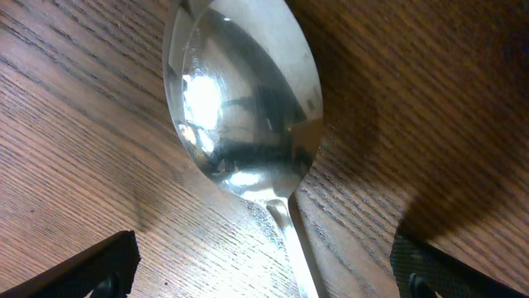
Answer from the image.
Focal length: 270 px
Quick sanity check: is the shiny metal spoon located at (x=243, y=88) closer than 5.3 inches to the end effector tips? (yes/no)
Yes.
